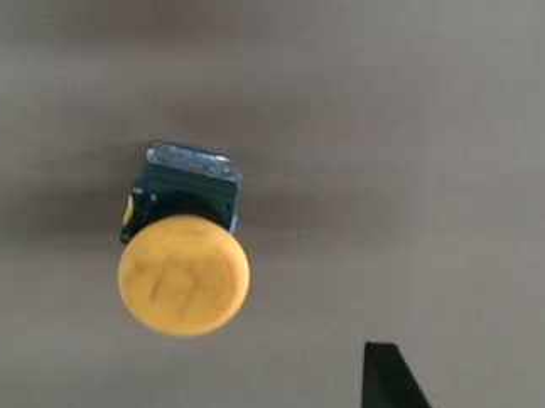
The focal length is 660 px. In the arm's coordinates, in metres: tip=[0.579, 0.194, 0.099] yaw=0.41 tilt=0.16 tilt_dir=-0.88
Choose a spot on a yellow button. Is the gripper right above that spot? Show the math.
Yellow button: at (181, 279)
Going straight down, the gripper lands at: (177, 299)
Offset right in the picture ≈ 0.001 m
Offset up in the picture ≈ 0.006 m
Picture right, in the arm's axes = (cos(yaw), sin(yaw)) = (cos(0.41), sin(0.41)) = (0.917, 0.399)
Picture up, in the arm's axes = (-sin(yaw), cos(yaw)) = (-0.399, 0.917)
Move = offset right · picture right + offset up · picture up = 0.001 · (0.917, 0.399) + 0.006 · (-0.399, 0.917) = (-0.001, 0.006) m
Goal = tip + move = (0.579, 0.194) + (-0.001, 0.006) = (0.578, 0.200) m
Distance to move = √((-0.001)² + 0.006²) = 0.006 m
Lined up (within 0.02 m)? 0.006 < 0.02, so yes
